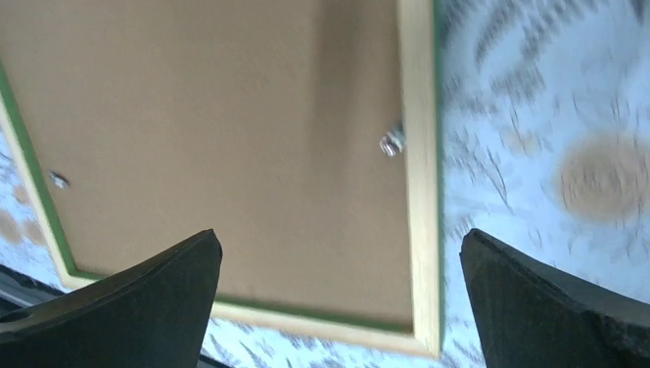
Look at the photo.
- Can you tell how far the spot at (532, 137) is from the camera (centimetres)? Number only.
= 20.4
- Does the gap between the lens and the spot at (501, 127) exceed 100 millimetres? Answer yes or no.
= Yes.
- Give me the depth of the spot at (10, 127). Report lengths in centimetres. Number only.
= 33.5
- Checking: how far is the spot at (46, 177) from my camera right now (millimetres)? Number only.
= 353
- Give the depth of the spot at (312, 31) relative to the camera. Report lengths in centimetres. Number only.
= 21.9
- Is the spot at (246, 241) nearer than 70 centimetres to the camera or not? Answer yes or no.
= Yes.
